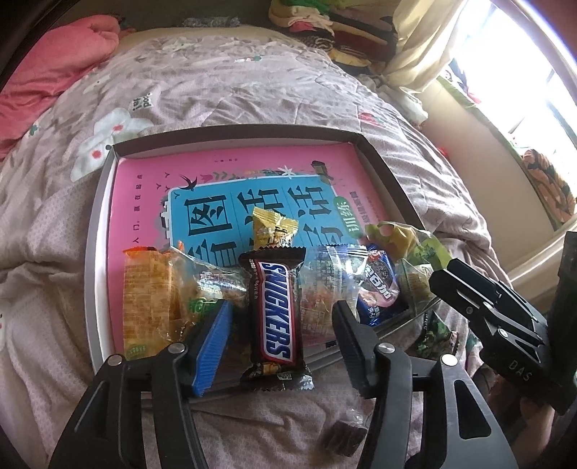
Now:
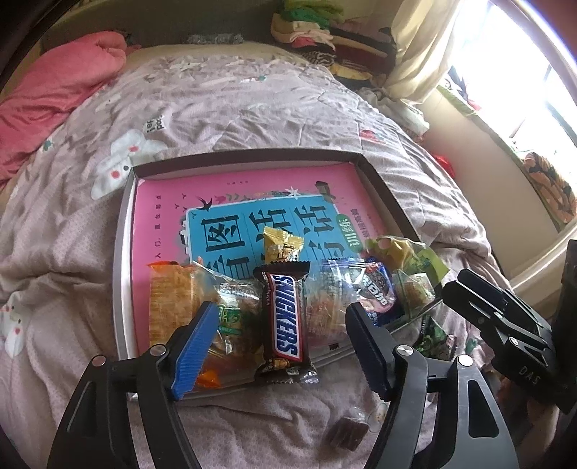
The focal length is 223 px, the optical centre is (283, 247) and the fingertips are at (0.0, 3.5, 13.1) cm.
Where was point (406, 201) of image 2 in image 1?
[408, 187]
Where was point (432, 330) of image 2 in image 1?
[435, 326]
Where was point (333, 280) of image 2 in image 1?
[332, 270]
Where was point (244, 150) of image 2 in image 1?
[234, 126]
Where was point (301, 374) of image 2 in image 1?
[295, 379]
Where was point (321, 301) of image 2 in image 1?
[317, 294]
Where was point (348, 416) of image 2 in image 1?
[345, 419]
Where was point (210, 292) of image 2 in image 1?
[190, 282]
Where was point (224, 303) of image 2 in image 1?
[205, 296]
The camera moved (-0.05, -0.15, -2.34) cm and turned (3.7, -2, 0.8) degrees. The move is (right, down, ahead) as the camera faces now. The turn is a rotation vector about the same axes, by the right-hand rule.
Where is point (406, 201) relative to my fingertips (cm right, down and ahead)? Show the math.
Same point in image 1: (408, 187)
Lens distortion: large, but it has little effect on this depth
With the camera's turn undone = (408, 187) rotated by (-3.7, 2, -0.8) degrees = (416, 199)
Parallax in x = 416 − 406 = 10 px
Pixels from centre = 416 − 283 = 133 px
Depth = (focal length × move right − pixels from centre × move ahead) ÷ parallax = (223 × (-0.05) − 133 × (-2.34)) ÷ 10 = (-11.15 − (-311.22)) ÷ 10 = 300.07 ÷ 10 = 30.0 cm
Right of the camera ≈ 18.8 cm
Down from the camera ≈ -6.9 cm
From the fingertips = (right, down, depth) − fingertips = (18.8, -6.9, 30.0) − (0.0, 3.5, 13.1) = (18.8, -10.4, 16.9) cm
If I closed now, would that point be between the fingertips? no
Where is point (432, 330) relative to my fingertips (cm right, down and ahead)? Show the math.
Same point in image 1: (435, 326)
Lens distortion: large, but it has little effect on this depth
With the camera's turn undone = (435, 326) rotated by (-3.7, 2, -0.8) degrees = (452, 343)
Parallax in x = 452 − 432 = 20 px
Pixels from centre = 452 − 283 = 169 px
Depth = (focal length × move right − pixels from centre × move ahead) ÷ parallax = (223 × (-0.05) − 169 × (-2.34)) ÷ 20 = (-11.15 − (-395.46)) ÷ 20 = 384.31 ÷ 20 = 19.2 cm
Right of the camera ≈ 16.2 cm
Down from the camera ≈ 9.1 cm
From the fingertips = (right, down, depth) − fingertips = (16.2, 9.1, 19.2) − (0.0, 3.5, 13.1) = (16.2, 5.6, 6.1) cm
If I closed now, would that point be between the fingertips? no
